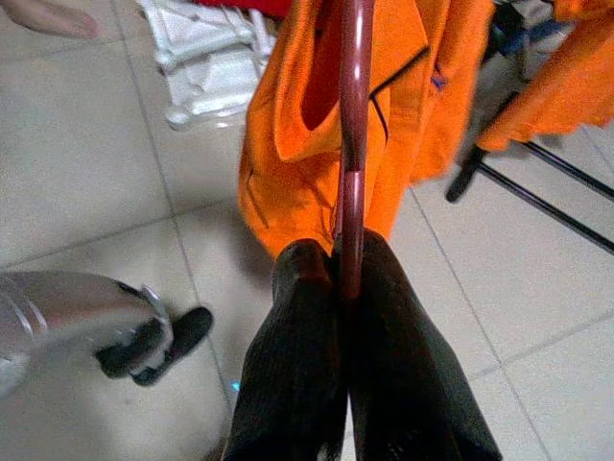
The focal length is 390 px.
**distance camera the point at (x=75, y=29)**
103.4 centimeters.

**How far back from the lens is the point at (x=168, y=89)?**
98.1 centimeters.

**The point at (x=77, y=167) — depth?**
89.5 centimeters.

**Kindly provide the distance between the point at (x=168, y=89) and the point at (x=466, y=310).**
87.7 centimeters.

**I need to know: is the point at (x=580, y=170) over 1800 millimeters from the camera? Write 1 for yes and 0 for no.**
0

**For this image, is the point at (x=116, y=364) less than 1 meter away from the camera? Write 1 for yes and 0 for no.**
1

